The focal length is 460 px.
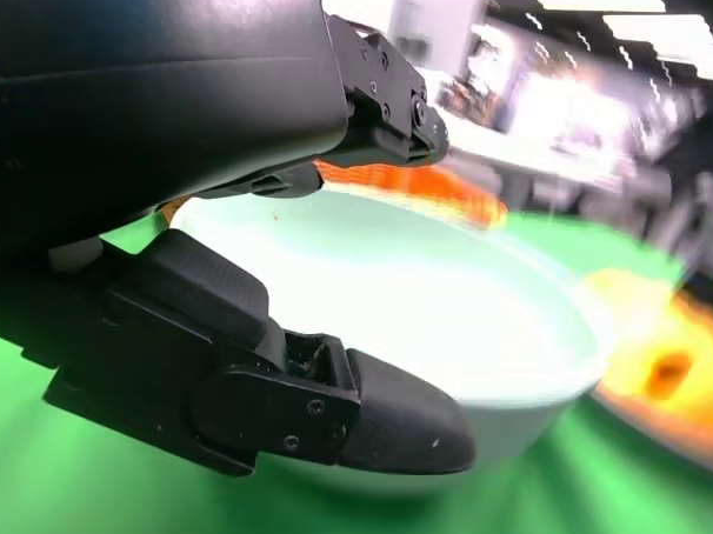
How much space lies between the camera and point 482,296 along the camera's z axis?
299 millimetres

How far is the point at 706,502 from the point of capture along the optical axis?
248 millimetres

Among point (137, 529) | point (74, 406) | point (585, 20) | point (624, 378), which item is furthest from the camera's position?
point (585, 20)

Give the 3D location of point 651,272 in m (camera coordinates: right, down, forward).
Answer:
(0.422, 0.008, 0.656)

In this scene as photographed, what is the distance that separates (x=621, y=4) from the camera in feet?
13.823

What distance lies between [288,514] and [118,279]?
0.144m

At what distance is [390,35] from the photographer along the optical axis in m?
1.407

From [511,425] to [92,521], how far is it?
15.7 cm

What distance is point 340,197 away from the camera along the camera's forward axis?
1.070 ft

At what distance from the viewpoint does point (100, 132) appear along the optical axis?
0.217ft

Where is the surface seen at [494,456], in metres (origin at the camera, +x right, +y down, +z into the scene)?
(0.051, 0.071, 0.171)

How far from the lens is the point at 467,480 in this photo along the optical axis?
8.97 inches

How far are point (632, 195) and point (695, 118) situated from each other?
0.472 metres

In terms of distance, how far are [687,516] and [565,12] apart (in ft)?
16.904

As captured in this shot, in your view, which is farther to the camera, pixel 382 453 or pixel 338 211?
pixel 338 211

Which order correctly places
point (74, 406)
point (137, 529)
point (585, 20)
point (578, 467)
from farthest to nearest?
point (585, 20) → point (578, 467) → point (137, 529) → point (74, 406)

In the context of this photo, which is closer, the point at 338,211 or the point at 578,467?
the point at 578,467

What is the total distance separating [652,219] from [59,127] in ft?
6.430

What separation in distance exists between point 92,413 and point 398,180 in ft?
1.483

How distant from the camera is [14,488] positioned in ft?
0.570

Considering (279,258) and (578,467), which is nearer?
(578,467)

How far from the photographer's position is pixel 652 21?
13.895 feet

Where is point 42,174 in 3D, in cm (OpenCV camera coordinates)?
(-4.4, -1.3, 6.4)
